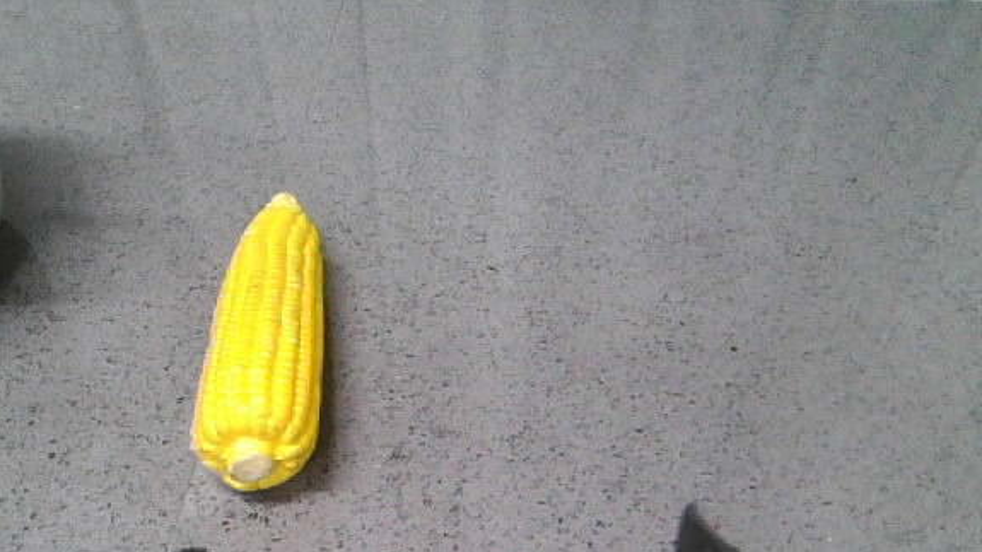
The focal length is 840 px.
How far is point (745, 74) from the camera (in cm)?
59.5
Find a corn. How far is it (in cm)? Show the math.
Location: (255, 422)
Edges: (212, 332), (322, 352)
Size in the image = √((322 - 212)² + (352 - 332)²) = 112 px
True size ≈ 4.5 cm
Depth = focal length × true size / size in the image = 840 × 4.5 / 112 = 33.8 cm
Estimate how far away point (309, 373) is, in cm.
33.8
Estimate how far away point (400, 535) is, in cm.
32.6
